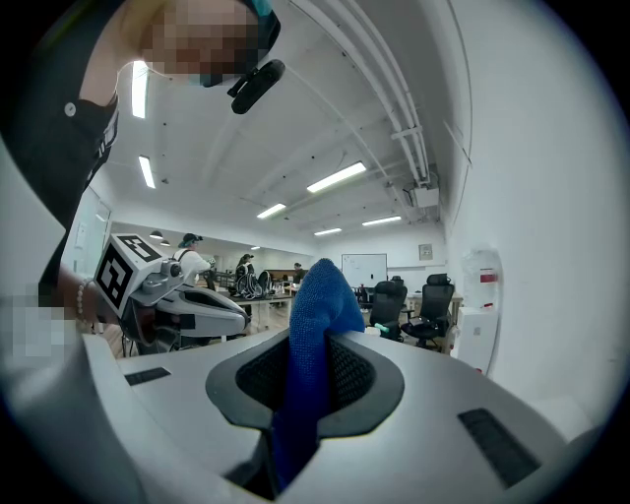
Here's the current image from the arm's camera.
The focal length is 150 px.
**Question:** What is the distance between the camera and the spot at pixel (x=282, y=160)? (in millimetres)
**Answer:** 3118 mm

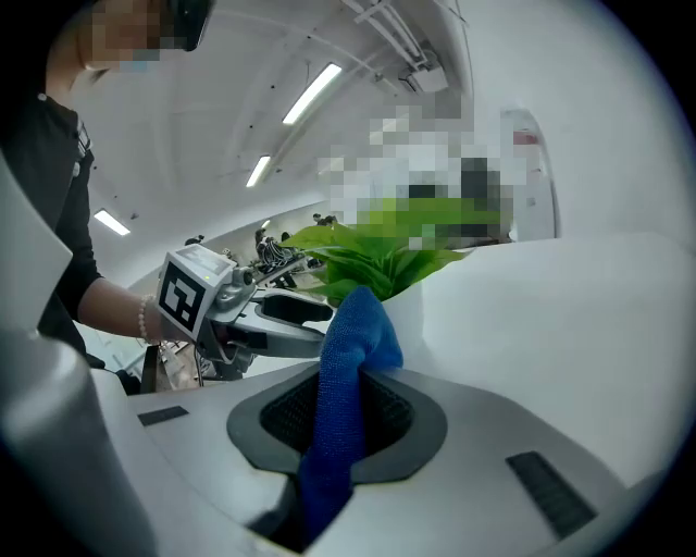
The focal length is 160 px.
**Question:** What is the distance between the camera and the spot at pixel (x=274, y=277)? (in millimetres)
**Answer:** 1949 mm

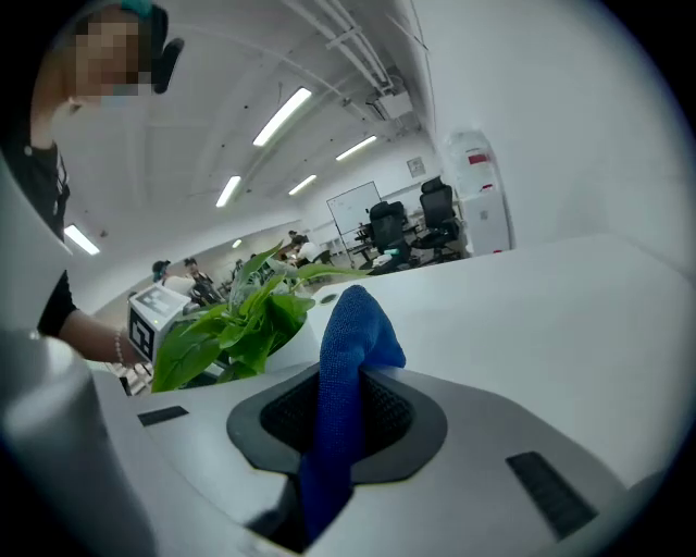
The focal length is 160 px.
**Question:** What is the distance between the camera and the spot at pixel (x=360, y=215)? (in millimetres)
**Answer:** 3759 mm

